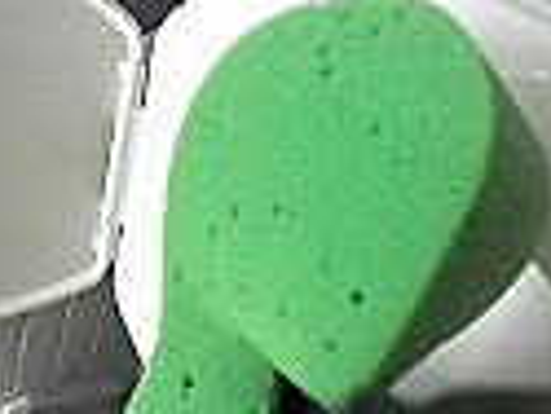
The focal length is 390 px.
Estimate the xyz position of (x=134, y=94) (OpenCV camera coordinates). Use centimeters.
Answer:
(-14.1, -11.3, 37.6)

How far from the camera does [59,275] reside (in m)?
0.40

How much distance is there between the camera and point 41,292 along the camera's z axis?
0.39m

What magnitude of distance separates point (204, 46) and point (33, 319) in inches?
27.49

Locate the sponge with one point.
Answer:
(350, 200)

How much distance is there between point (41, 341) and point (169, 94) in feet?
2.29

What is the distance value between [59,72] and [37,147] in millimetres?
75

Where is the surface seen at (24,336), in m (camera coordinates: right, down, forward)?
(-0.511, 0.265, 0.739)

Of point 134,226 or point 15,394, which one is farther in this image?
point 15,394

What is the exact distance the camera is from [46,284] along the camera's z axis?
0.40m

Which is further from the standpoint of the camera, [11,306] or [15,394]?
[15,394]

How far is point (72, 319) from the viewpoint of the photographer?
810mm

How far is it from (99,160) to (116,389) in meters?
0.84

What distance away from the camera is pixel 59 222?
1.274 feet

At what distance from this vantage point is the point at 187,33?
335 millimetres

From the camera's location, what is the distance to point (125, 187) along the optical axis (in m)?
0.40

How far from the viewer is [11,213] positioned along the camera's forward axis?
36.0 centimetres

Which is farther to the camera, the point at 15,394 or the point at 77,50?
the point at 15,394
